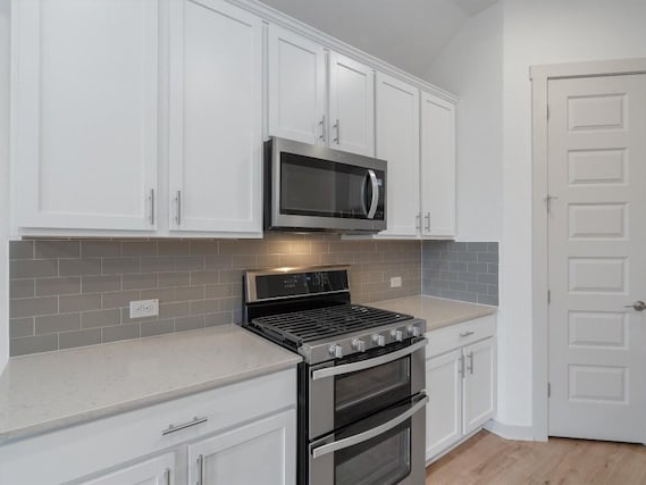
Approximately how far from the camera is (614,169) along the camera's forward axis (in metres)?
2.46

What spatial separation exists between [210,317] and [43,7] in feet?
4.67

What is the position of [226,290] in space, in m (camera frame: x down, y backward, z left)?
(0.26, -1.93, 0.53)

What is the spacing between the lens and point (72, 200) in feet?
4.08

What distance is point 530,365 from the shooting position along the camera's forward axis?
2542mm

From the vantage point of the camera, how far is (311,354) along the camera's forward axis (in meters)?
1.45

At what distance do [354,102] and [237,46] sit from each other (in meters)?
0.74

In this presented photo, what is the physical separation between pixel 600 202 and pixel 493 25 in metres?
1.48

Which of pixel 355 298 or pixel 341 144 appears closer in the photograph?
pixel 341 144

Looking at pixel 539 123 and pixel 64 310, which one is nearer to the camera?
pixel 64 310

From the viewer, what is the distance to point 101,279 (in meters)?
1.56

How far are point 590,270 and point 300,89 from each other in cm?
230

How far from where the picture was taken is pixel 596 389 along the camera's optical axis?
2.50 meters

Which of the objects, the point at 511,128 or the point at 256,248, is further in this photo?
the point at 511,128

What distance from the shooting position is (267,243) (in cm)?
210

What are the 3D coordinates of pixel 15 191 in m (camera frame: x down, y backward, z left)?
(-0.17, -1.15, 1.02)

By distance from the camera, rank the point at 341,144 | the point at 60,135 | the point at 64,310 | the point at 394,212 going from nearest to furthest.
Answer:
the point at 60,135 < the point at 64,310 < the point at 341,144 < the point at 394,212

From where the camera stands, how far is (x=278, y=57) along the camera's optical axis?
174 cm

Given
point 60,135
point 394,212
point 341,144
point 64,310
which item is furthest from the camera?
point 394,212

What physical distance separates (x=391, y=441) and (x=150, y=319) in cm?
134

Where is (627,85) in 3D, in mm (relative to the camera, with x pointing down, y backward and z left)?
(-1059, -2447, -2053)

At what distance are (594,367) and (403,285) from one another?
1390mm

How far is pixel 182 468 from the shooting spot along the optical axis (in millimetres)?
1166
